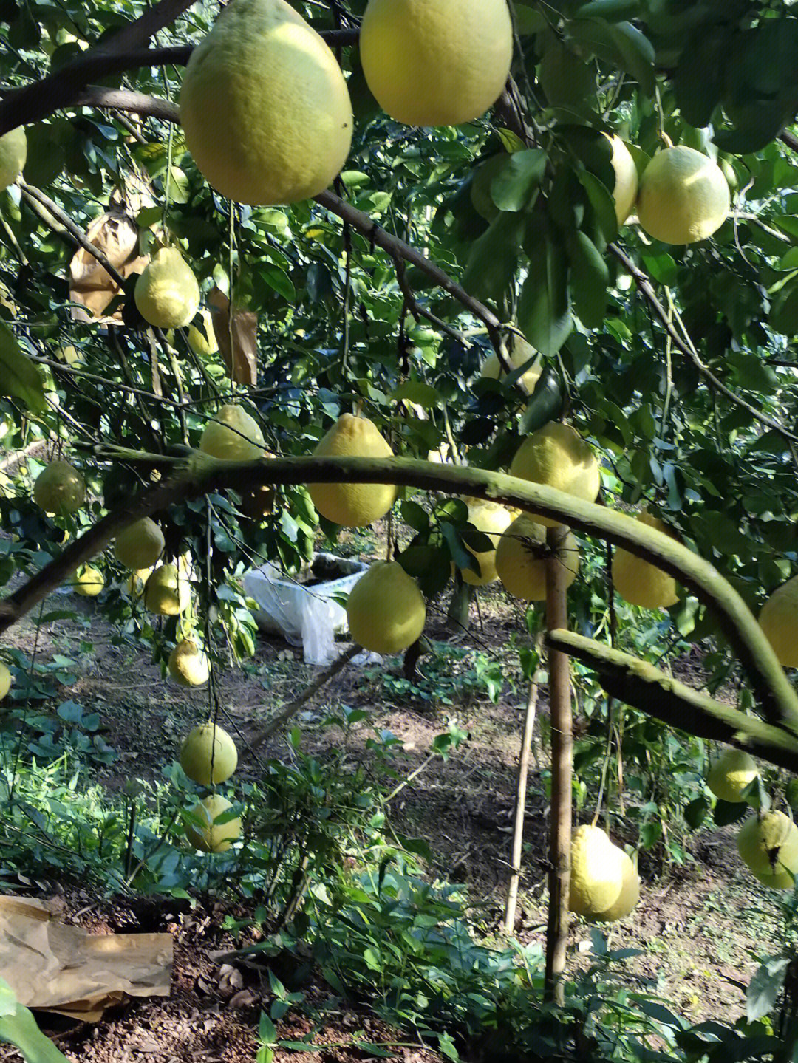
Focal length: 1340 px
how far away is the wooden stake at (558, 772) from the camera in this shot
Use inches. 76.3 in
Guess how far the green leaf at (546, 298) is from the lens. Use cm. 143.7 cm
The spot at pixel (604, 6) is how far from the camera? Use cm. 145.0 cm
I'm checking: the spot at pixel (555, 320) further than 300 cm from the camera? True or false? false
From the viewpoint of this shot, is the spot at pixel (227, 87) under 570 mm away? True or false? false
